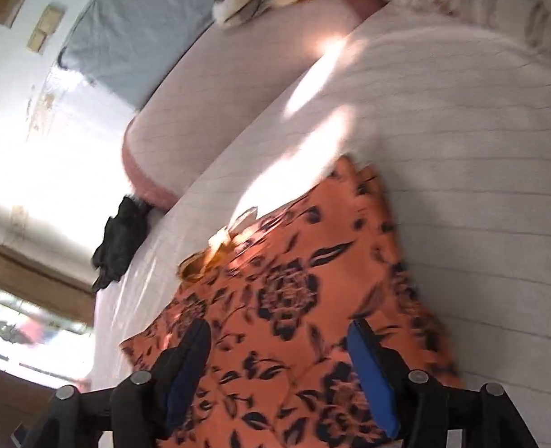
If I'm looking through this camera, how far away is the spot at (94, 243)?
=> The depth is 120.2 centimeters.
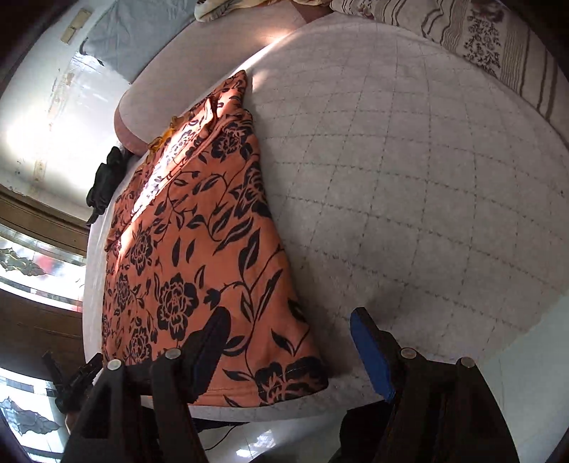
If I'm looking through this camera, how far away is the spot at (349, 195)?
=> The depth is 15.1 centimeters.
